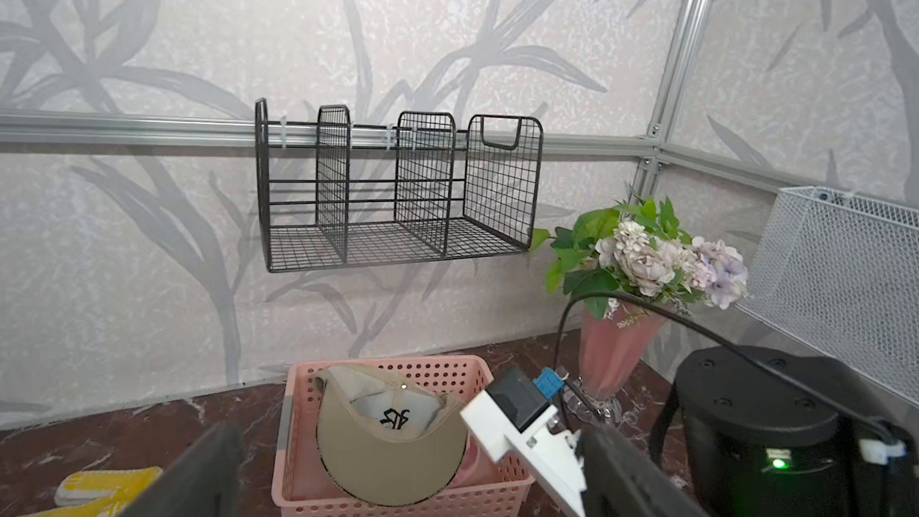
How long is a straight line from the fingertips to the tan cap seen at (390, 447) (centimetres)? Round it. Leave out the unit.
=> 42
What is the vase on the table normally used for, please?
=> Holding flowers
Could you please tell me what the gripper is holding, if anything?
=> Nothing, it appears empty
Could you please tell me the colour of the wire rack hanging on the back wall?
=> Black
